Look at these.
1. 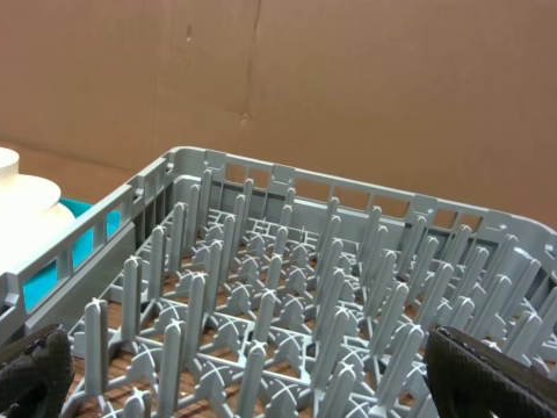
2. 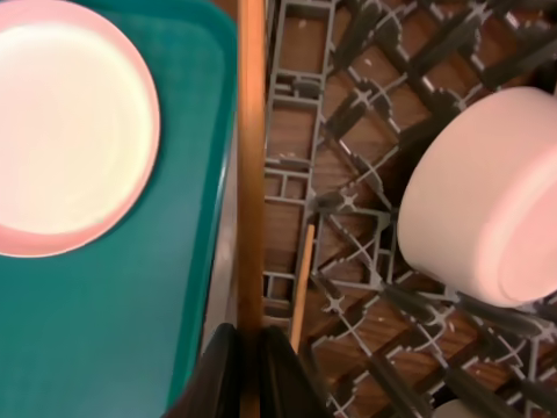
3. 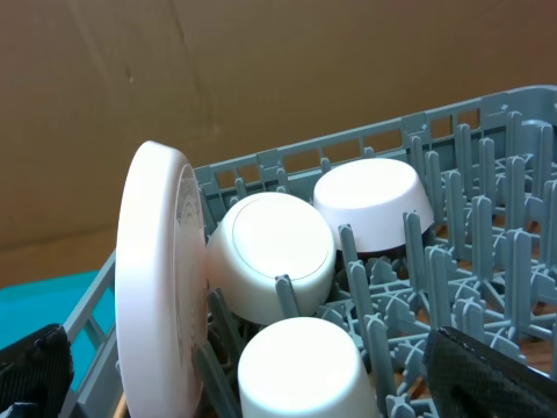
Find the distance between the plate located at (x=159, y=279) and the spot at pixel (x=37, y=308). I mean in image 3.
42.3 cm or so.
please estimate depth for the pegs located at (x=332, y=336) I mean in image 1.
Estimated at 27.4 cm.
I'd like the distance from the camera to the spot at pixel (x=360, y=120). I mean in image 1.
55.1 cm.
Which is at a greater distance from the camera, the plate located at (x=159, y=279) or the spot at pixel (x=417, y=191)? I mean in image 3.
That's the spot at pixel (x=417, y=191).
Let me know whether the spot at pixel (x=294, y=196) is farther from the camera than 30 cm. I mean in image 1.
Yes
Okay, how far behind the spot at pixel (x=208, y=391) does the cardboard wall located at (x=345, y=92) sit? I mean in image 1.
The cardboard wall located at (x=345, y=92) sits 27.0 cm further back.
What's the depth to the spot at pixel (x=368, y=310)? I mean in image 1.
The spot at pixel (x=368, y=310) sits about 39.2 cm away.
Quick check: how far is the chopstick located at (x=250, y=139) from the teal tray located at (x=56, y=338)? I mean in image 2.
Around 26.9 cm, point to point.
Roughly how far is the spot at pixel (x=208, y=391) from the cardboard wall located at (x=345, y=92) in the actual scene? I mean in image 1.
Looks like 42.8 cm.
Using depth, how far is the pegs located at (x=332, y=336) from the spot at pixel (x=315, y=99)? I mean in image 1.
Somewhere around 37.4 cm.
